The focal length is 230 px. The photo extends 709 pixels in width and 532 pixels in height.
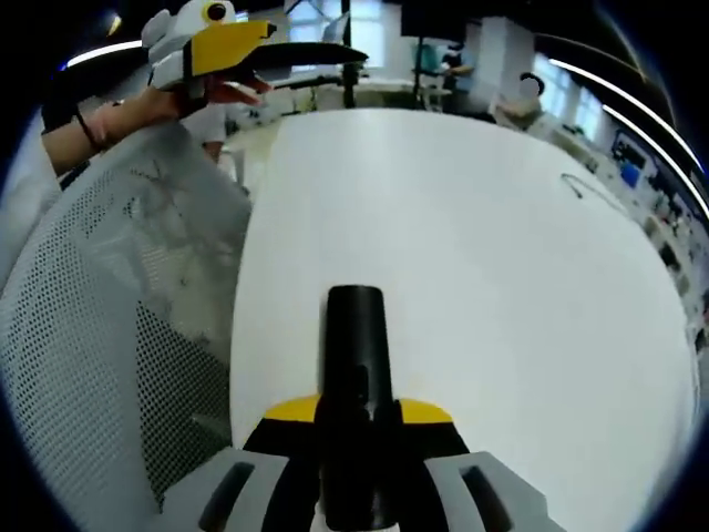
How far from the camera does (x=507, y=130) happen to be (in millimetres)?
581

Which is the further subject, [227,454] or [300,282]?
[300,282]

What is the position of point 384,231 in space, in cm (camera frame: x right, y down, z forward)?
(2.8, -4.9, 21.3)

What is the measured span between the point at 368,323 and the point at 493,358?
0.310ft

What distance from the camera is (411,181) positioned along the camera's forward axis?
0.27 metres

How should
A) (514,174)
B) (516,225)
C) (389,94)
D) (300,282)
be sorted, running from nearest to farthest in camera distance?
(300,282) < (516,225) < (514,174) < (389,94)

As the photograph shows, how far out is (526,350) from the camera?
139mm

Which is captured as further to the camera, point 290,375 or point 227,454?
point 290,375

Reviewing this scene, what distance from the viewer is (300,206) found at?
23.8 centimetres

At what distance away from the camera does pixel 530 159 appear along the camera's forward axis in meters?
0.40

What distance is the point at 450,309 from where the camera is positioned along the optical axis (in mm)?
162

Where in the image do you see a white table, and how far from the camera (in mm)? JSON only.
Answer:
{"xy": [487, 288], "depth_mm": 173}

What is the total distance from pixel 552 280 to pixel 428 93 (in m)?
2.04

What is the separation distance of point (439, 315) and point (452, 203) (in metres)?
0.15

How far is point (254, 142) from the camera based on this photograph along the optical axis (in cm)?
247.0

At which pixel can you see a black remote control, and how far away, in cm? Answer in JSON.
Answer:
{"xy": [355, 344], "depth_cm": 12.3}

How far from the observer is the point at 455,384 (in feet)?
0.43

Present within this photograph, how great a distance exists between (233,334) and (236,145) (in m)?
3.36

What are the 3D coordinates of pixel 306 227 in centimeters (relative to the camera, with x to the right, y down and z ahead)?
(-4.6, -5.4, 21.7)
